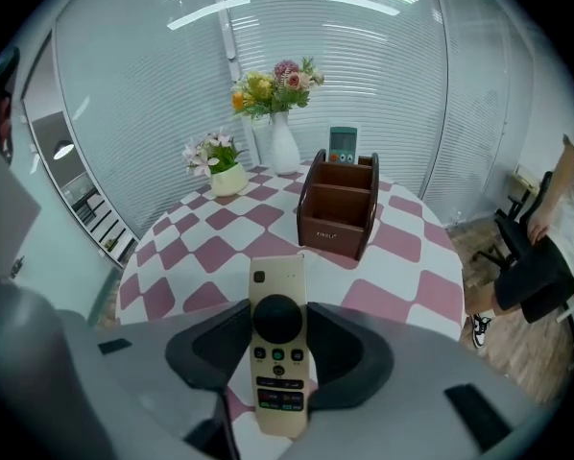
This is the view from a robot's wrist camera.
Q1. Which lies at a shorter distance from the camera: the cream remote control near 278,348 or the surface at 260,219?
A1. the cream remote control near 278,348

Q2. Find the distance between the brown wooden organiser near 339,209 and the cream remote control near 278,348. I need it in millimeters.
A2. about 196 mm

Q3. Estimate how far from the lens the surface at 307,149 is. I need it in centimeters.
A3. about 60.5 cm

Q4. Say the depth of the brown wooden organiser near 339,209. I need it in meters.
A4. about 0.219 m

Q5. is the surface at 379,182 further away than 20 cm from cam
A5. yes

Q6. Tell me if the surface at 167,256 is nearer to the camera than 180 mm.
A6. no

